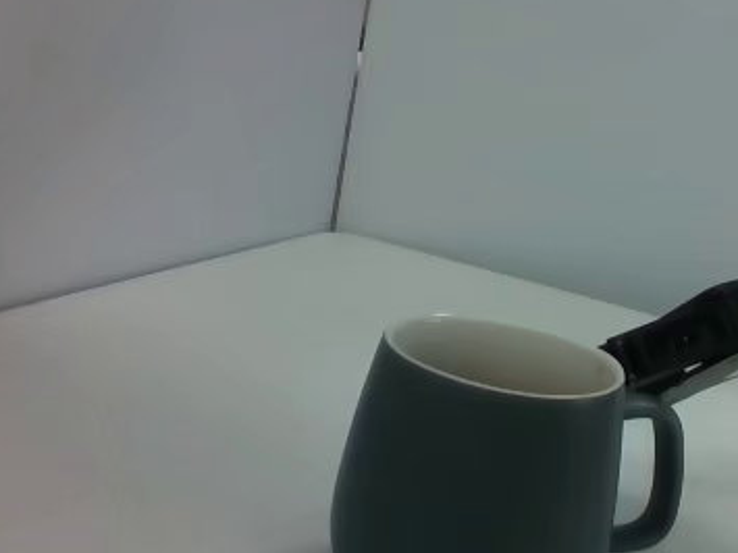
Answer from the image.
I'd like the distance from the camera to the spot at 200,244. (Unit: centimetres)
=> 78.1
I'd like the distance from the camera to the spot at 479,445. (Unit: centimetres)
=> 38.8
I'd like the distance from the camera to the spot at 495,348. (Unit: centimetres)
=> 44.4
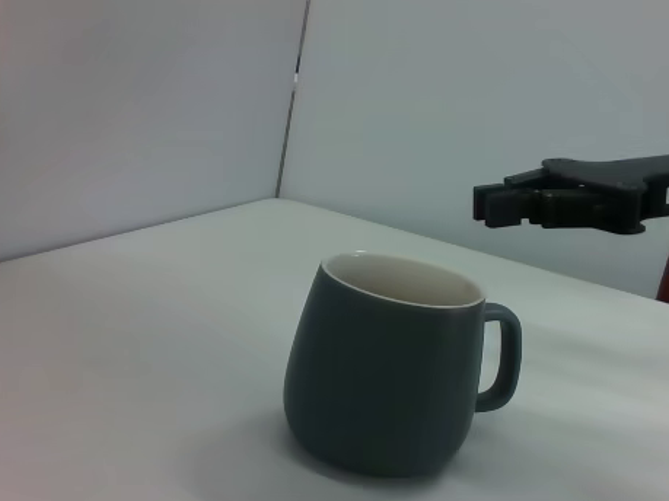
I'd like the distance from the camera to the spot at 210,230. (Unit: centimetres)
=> 76.4
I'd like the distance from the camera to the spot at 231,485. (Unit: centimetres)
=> 37.7
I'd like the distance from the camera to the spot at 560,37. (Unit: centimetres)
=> 81.3
